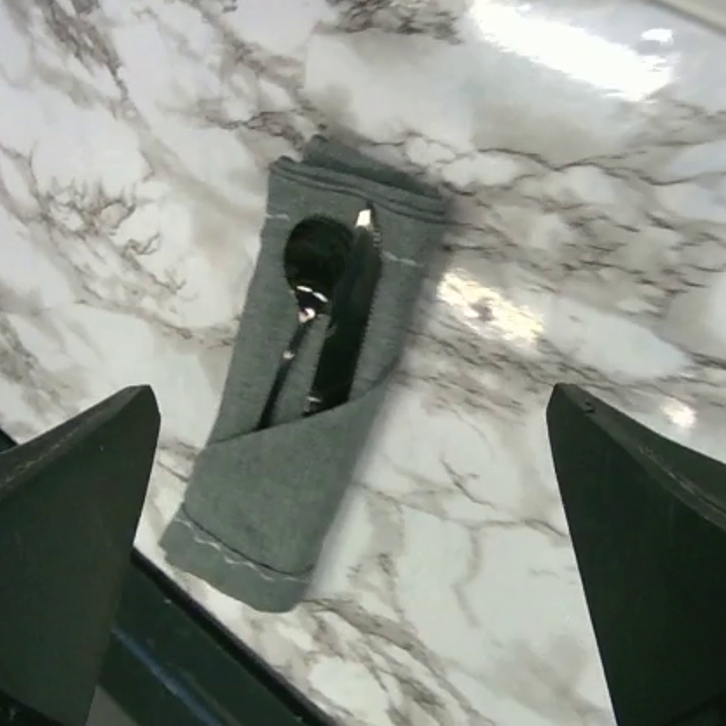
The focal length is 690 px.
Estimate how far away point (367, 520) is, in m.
0.37
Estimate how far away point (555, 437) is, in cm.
14.4
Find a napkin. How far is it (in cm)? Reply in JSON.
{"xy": [266, 489], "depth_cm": 35.9}
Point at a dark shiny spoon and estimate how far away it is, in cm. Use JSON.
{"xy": [316, 246], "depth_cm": 31.5}
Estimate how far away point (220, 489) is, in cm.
37.1
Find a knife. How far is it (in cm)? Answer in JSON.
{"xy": [351, 302], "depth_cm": 31.7}
